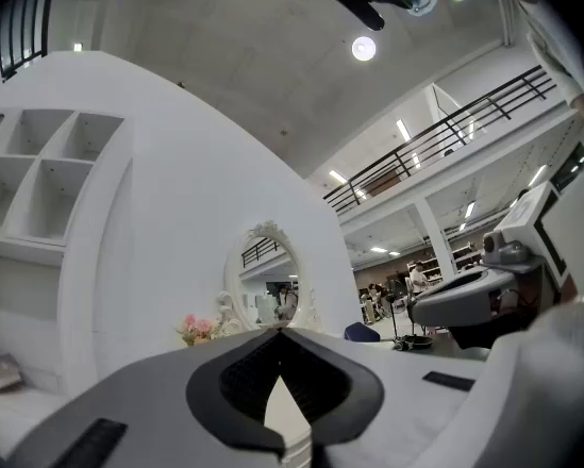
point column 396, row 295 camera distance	3.011m.
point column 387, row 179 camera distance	3.401m.
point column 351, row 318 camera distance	1.310m.
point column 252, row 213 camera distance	1.038m.
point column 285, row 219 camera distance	1.238m.
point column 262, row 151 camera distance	1.447m.
